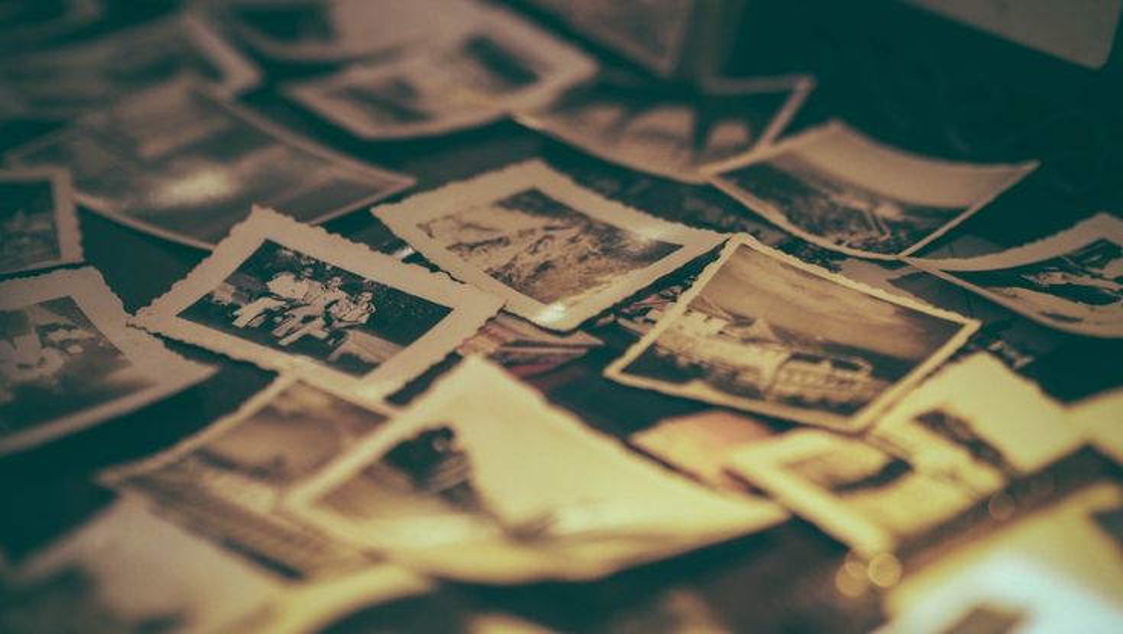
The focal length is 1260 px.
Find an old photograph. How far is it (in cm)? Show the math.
Position in the image: (511, 491)
Edge pixels: (300, 491), (781, 518)
Size in the image = √((781 − 300)² + (518 − 491)²) = 482 px
Actual size ≈ 10.6 cm
Depth = focal length × actual size ÷ size in the image = 1260 × 10.6 ÷ 482 = 27.7 cm
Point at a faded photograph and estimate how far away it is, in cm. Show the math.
Position in the image: (200, 165)
Edge pixels: (17, 150), (408, 184)
Size in the image = √((408 − 17)² + (184 − 150)²) = 392 px
Actual size ≈ 11.9 cm
Depth = focal length × actual size ÷ size in the image = 1260 × 11.9 ÷ 392 = 38.2 cm
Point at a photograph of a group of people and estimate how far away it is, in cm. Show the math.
Position in the image: (315, 309)
Edge pixels: (187, 309), (431, 327)
Size in the image = √((431 − 187)² + (327 − 309)²) = 245 px
Actual size ≈ 6.4 cm
Depth = focal length × actual size ÷ size in the image = 1260 × 6.4 ÷ 245 = 32.9 cm
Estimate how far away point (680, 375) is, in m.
0.307
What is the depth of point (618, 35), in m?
0.450
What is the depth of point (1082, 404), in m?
0.301
